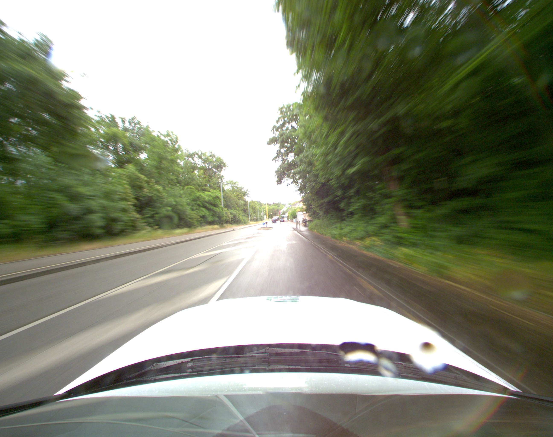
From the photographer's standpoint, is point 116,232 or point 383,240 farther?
point 116,232

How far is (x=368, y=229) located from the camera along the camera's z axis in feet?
29.1

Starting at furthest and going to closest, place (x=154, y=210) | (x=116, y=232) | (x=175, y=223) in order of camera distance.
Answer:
(x=175, y=223) > (x=154, y=210) > (x=116, y=232)

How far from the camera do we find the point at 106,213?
13.3 m

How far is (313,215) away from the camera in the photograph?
103 feet

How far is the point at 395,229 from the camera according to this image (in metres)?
7.39

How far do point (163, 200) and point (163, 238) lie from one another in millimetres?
7112

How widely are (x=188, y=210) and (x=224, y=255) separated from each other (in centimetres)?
1726

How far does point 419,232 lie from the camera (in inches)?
253

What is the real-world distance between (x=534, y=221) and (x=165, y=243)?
15.1 metres

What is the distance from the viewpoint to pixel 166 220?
65.7 feet

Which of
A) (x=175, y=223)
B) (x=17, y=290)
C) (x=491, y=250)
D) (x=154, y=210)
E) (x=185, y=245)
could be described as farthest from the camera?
(x=175, y=223)

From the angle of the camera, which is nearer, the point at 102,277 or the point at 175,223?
the point at 102,277

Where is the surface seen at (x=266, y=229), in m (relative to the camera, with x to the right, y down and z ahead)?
(-1.96, 1.77, 30.11)

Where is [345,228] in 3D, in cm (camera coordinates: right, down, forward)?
(363, 63, 1163)

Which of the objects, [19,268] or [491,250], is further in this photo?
[19,268]

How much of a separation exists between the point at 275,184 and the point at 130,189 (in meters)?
17.4

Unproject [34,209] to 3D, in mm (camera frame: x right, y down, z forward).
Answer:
(-12030, -364, 10101)

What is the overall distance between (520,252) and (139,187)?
23.8 meters

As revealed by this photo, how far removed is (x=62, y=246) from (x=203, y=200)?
23.9 meters

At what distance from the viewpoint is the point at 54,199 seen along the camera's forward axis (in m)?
10.1

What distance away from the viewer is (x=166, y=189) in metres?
23.4

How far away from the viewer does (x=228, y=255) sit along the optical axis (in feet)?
28.9
